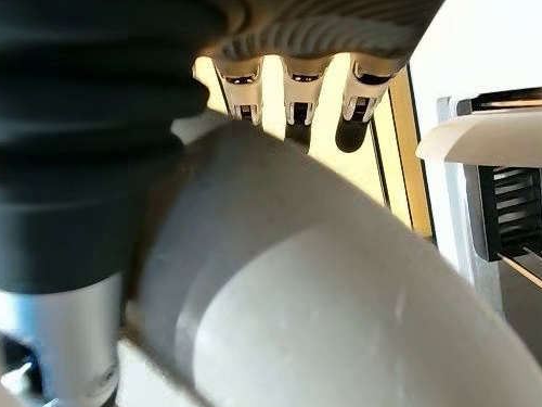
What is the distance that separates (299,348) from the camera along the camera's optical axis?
68 millimetres

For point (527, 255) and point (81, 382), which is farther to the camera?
point (527, 255)

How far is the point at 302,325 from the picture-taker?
0.227 feet

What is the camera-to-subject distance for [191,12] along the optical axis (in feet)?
0.18

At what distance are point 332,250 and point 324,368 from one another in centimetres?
2.5

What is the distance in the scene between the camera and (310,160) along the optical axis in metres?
0.09

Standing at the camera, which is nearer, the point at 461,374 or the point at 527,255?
the point at 461,374

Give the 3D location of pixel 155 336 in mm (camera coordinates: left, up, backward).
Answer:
(28, -32, -78)

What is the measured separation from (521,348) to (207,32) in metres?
0.10

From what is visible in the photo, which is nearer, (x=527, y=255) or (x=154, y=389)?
(x=154, y=389)

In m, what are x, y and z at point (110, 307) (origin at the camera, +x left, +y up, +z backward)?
(0.030, -0.020, -0.061)

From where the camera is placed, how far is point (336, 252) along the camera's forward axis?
76 millimetres

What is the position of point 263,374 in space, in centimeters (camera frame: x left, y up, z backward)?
(0.1, -3.6, -6.9)

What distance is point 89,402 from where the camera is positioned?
6.5 cm

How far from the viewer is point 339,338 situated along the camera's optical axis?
0.225 ft

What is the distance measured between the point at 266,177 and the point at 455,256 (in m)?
0.66

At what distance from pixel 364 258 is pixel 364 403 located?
2.9 centimetres

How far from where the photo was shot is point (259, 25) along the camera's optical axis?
0.237 feet

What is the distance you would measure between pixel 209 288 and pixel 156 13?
0.05 m

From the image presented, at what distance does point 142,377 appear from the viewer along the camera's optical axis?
82 mm

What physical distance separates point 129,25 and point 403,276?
7.0 centimetres
